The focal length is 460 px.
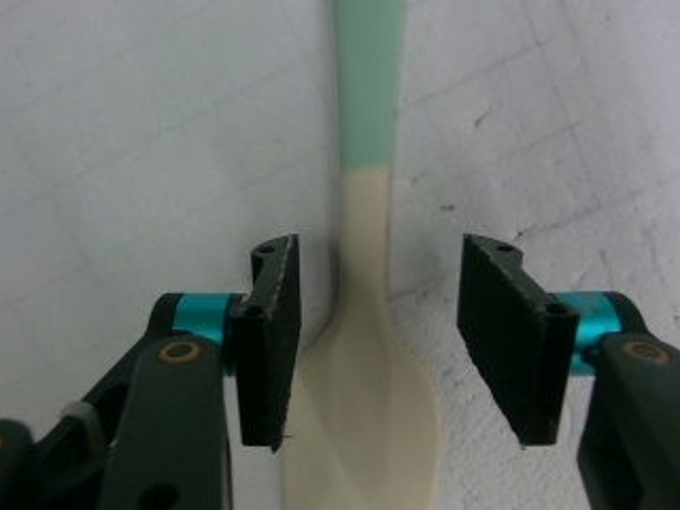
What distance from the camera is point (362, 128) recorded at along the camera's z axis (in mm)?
103

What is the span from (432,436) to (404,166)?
6.7cm

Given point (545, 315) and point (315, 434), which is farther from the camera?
point (315, 434)

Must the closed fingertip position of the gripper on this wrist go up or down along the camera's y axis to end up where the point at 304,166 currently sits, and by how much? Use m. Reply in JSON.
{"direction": "up", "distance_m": 0.026}

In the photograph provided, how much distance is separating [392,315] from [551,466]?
57 millimetres

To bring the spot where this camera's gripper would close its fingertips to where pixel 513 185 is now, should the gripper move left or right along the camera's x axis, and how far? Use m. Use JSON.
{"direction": "right", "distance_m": 0.032}

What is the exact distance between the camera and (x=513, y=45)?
9.9cm

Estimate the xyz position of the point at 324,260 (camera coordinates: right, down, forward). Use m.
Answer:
(-0.004, 0.001, 0.109)

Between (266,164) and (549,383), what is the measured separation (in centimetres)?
7.2

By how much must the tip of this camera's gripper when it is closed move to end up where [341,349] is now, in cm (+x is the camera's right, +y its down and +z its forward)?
(-0.7, 1.7, 0.0)

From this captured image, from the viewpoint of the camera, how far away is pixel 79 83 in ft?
0.337

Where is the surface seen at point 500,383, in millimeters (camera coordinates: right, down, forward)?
(27, 21, 77)

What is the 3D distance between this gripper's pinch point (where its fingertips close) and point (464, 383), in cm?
3.4

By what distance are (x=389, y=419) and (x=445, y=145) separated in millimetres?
67

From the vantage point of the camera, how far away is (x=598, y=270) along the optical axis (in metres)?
0.108

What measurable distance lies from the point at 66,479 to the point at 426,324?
0.078 m

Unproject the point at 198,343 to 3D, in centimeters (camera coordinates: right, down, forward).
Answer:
(-2.0, 1.3, 6.6)

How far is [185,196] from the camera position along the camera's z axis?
4.21 inches

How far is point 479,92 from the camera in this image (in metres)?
0.101

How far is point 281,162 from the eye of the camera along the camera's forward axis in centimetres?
10.5

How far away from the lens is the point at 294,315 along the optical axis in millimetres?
87

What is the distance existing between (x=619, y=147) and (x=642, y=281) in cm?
3.2

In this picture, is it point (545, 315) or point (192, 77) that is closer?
point (545, 315)

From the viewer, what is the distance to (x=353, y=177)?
0.345 feet

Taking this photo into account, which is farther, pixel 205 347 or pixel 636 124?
pixel 636 124
